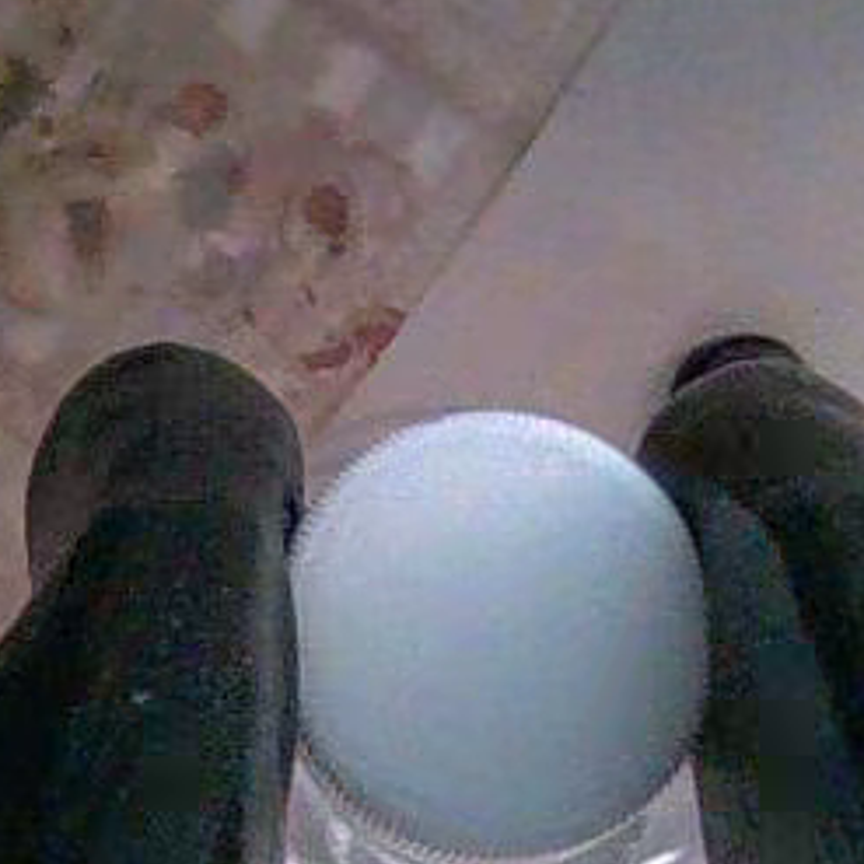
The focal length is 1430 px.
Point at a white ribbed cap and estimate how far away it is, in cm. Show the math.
Location: (494, 575)
Endpoints: (486, 416), (513, 852)
Apparent size = √((513 − 486)² + (852 − 416)²) = 437 px
Actual size ≈ 2.6 cm
Depth = focal length × actual size / apparent size = 1430 × 2.6 / 437 = 8.5 cm
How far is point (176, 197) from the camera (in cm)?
67.8
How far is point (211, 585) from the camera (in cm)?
7.5
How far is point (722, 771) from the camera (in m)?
0.084
